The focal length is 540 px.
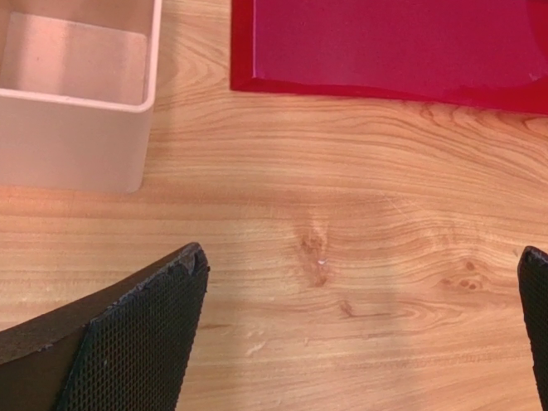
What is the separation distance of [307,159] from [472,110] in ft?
0.384

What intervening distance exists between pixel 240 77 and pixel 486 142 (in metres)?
0.153

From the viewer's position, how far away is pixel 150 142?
10.41 inches

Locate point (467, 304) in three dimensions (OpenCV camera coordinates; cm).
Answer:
(10.6, 5.4, 28.2)

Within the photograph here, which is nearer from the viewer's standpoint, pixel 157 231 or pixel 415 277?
pixel 157 231

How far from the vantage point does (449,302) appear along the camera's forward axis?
280mm

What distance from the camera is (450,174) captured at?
0.992 ft

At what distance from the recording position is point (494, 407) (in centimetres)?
27.0

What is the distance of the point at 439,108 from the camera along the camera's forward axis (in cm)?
31.3

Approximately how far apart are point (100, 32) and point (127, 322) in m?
0.202

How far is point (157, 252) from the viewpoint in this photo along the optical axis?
0.824ft

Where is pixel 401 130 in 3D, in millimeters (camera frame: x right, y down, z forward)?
(73, -43, 302)

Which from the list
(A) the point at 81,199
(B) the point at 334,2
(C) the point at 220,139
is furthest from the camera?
(B) the point at 334,2

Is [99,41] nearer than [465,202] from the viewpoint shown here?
Yes

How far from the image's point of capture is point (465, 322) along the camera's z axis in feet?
0.914

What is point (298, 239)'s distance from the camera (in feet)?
0.881

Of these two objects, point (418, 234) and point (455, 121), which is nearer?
point (418, 234)

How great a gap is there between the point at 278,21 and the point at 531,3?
17.6 cm

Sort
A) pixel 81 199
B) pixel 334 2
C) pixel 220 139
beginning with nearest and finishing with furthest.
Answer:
pixel 81 199, pixel 220 139, pixel 334 2

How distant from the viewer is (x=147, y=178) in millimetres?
259

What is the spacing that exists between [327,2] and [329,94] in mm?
53

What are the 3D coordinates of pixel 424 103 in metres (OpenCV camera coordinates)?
(0.090, -0.061, 0.311)

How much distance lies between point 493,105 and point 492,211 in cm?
6.3
